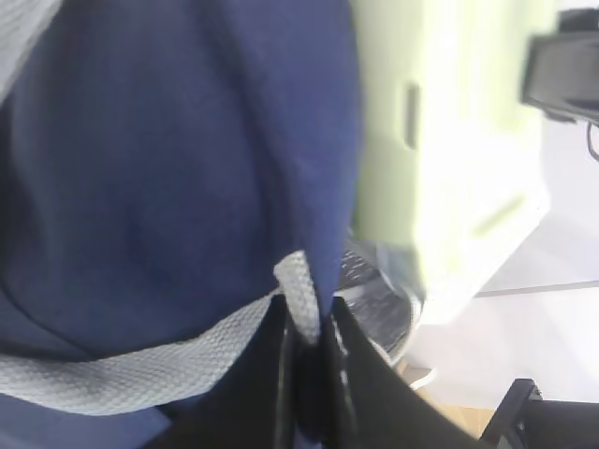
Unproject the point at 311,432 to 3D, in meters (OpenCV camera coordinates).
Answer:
(0.003, 0.048, 0.100)

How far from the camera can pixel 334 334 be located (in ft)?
0.310

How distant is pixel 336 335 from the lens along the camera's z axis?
9.4 centimetres

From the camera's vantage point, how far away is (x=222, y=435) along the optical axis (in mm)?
62

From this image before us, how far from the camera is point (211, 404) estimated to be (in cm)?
7.1

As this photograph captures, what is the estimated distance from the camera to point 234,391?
75mm

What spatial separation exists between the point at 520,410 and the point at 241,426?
2.004 ft

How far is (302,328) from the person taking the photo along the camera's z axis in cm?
10.0

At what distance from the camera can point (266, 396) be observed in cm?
7.4

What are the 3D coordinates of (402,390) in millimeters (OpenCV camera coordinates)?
(17, 30, 76)

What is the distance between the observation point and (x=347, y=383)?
0.254ft

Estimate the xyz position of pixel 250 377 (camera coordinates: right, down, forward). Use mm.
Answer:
(-8, 29, 79)

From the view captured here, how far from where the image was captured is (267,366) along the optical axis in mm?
83
